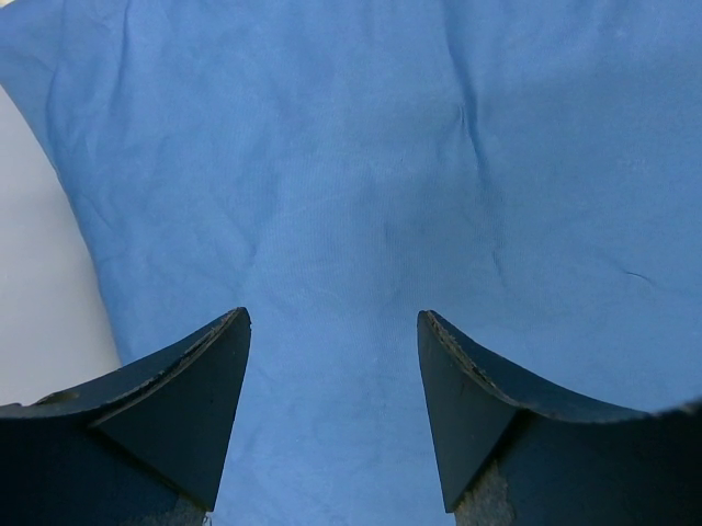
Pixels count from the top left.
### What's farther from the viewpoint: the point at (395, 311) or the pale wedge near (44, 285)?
My answer is the pale wedge near (44, 285).

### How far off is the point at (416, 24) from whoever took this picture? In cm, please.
The depth is 25.5 centimetres.

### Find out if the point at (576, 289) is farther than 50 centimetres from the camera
No.

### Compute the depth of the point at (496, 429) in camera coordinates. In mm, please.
I'd say 70 millimetres.

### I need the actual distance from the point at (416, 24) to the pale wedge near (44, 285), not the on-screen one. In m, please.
Roughly 0.348 metres.

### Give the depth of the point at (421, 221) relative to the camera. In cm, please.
It's about 28.1 centimetres away.

